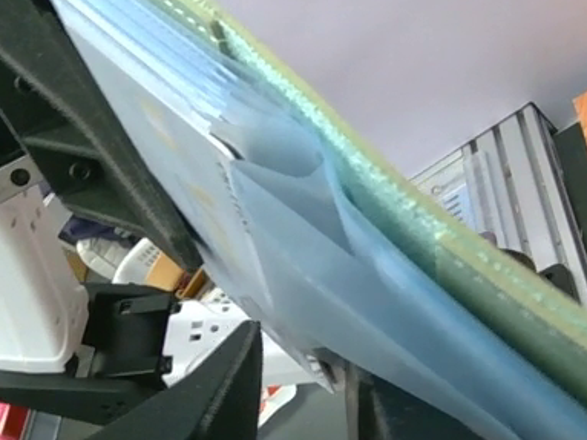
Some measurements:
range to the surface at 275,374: 0.456 m
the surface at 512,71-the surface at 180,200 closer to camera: the surface at 180,200
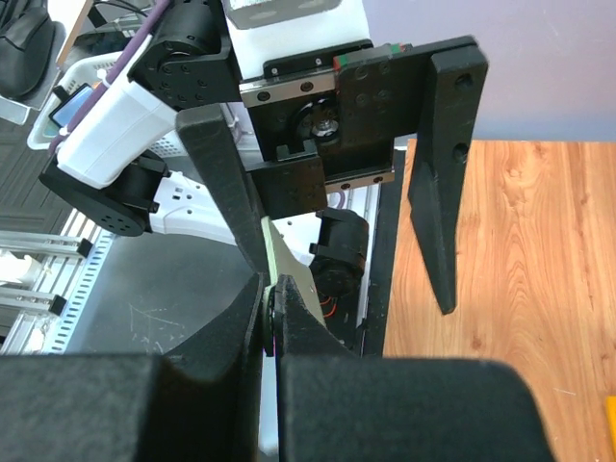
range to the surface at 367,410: 0.031 m
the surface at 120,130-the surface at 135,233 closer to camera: the surface at 120,130
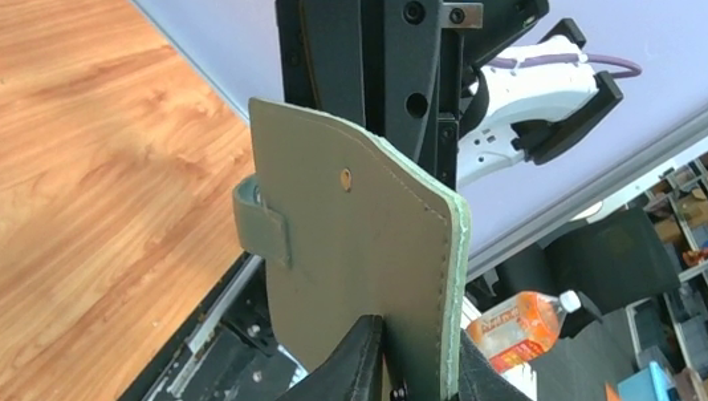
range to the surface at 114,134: 0.667 m
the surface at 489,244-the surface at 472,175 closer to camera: the surface at 472,175
